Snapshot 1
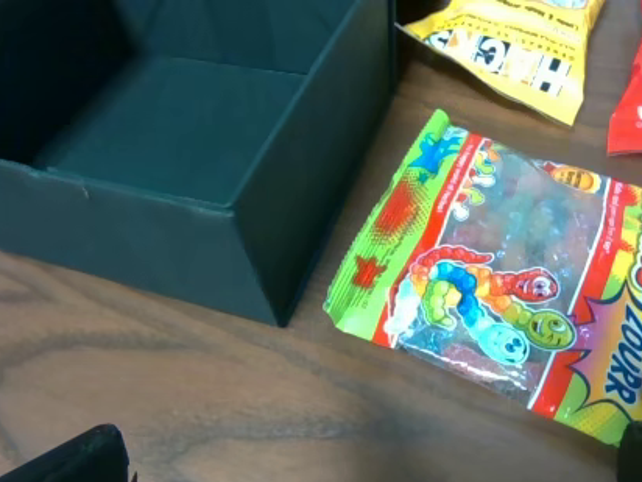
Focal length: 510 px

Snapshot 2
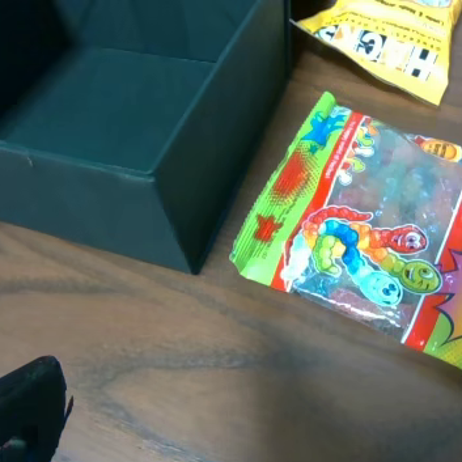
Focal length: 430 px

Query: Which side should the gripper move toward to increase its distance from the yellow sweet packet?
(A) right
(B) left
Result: (B)
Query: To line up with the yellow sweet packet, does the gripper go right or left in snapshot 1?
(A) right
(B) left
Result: (A)
